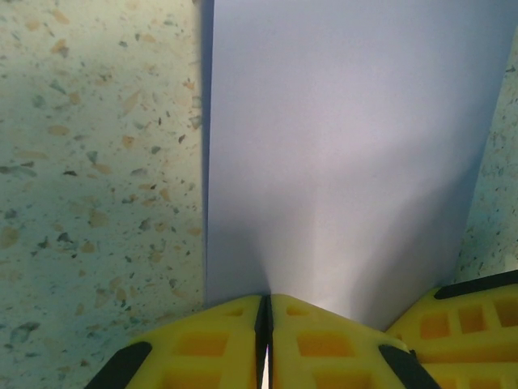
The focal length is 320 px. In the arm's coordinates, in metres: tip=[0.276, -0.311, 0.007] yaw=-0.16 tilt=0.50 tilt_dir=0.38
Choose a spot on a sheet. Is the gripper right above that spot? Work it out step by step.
Sheet: pixel (340, 146)
Where the gripper would land: (263, 309)
Error right in the picture ≈ 0.024 m
Error up in the picture ≈ 0.047 m
Picture right, in the arm's axes = (cos(yaw), sin(yaw)) = (cos(-0.16), sin(-0.16)) = (0.987, -0.159)
Picture up, in the arm's axes = (-sin(yaw), cos(yaw)) = (0.159, 0.987)
Move = error right × picture right + error up × picture up = 0.024 × (0.987, -0.159) + 0.047 × (0.159, 0.987) = (0.031, 0.043) m
New position = tip + move = (0.276, -0.311) + (0.031, 0.043) = (0.307, -0.268) m
Length of the move = √(0.031² + 0.043²) = 0.053 m
Lined up (within 0.02 m)? 0.053 ≥ 0.02, so no
